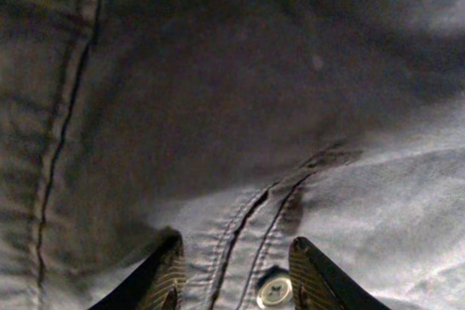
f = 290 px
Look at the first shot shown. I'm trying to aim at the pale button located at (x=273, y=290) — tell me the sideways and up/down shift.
1.5 cm to the right, 3.0 cm down.
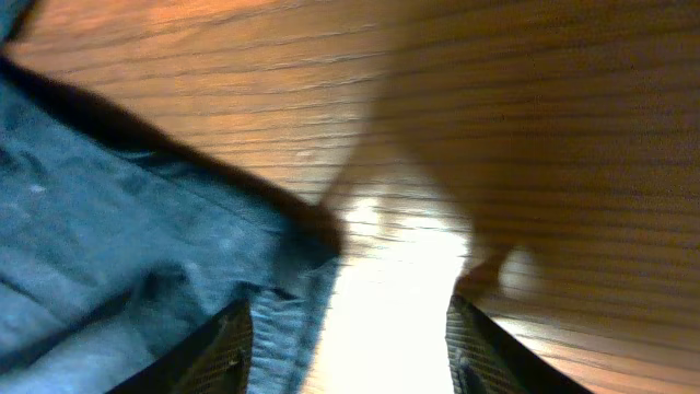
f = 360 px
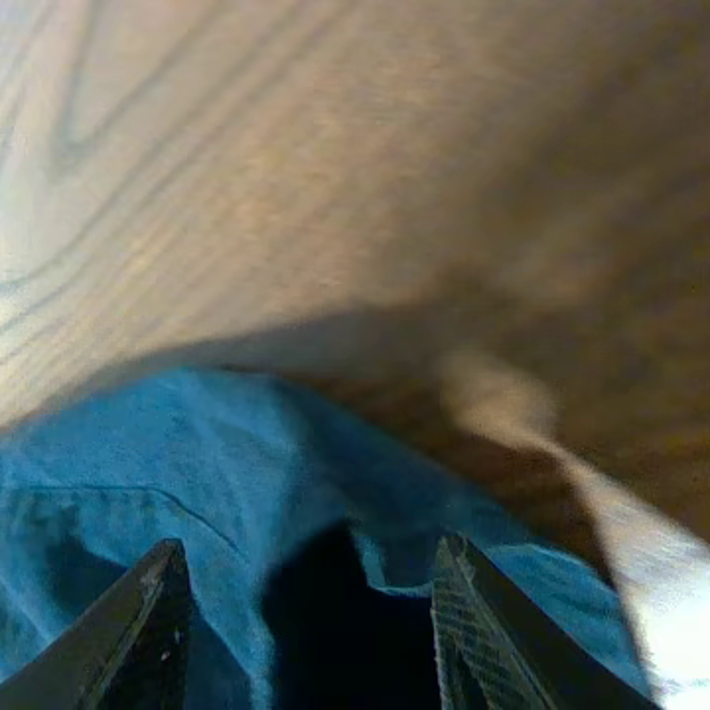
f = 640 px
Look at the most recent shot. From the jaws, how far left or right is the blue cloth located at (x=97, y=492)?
7.1 cm to the left.
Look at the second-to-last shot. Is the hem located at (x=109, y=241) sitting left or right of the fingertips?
Left.
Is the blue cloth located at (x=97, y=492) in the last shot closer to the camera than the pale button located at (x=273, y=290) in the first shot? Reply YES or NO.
NO.
